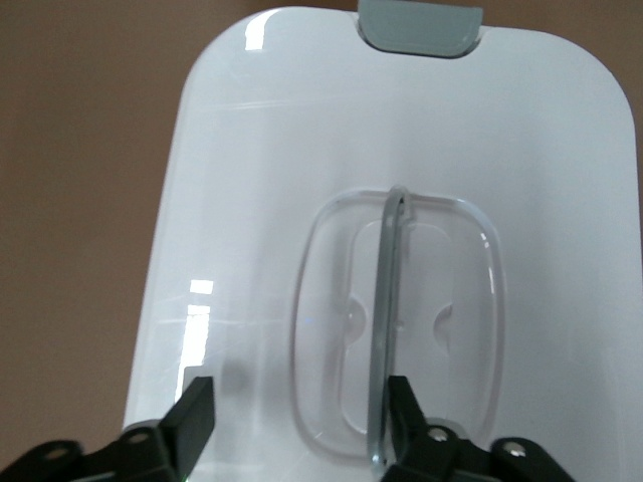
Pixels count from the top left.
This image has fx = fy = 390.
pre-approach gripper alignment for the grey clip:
right by 6.8 cm, then up by 18.7 cm
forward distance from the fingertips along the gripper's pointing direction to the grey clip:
8.3 cm
